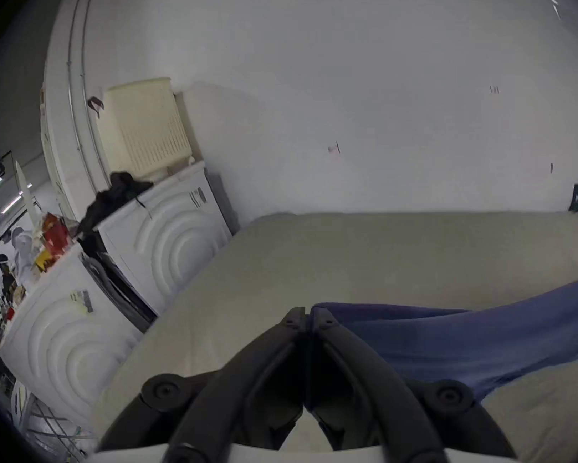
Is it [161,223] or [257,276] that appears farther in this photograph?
[161,223]

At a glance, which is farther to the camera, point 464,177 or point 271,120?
point 271,120

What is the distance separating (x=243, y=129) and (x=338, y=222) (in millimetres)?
581

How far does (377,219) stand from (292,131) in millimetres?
477

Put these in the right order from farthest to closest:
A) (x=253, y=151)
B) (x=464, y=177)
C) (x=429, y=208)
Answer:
(x=253, y=151), (x=429, y=208), (x=464, y=177)

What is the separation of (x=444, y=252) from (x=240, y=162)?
90.9cm

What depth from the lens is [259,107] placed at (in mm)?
732

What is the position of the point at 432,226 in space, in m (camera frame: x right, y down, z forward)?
(0.478, -0.013, 0.560)

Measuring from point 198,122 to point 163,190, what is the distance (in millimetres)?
440

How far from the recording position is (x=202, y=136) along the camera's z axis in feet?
3.043

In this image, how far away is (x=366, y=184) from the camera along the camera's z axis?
735 mm

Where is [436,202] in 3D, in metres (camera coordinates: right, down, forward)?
(0.566, -0.112, 0.634)

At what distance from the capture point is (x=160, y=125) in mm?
729

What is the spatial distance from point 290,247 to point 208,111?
77.2 centimetres

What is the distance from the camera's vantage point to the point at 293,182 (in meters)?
0.869

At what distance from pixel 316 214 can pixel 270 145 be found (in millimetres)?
357

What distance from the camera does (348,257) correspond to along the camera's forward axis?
56.8cm

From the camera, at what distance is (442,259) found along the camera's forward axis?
17.07 inches

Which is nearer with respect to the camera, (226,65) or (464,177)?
(464,177)

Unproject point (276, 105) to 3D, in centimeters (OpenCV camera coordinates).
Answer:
(-6.0, -49.8, 70.0)

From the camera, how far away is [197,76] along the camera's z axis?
0.739 m

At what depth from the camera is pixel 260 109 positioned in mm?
735

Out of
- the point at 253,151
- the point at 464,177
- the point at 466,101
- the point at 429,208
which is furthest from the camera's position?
the point at 253,151
